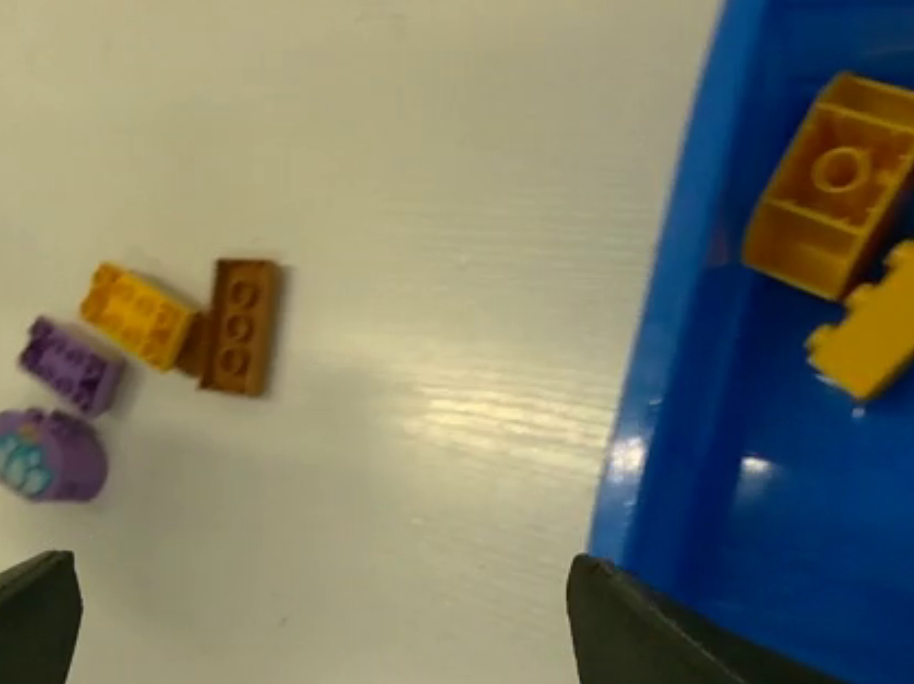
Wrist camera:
Could the gripper sweep through the whole left half of the photo and hit the part of the blue tray at [729, 492]? no
Where would you grab the orange brick at [840, 149], its left or right side, to pull it in toward the middle of the image? left
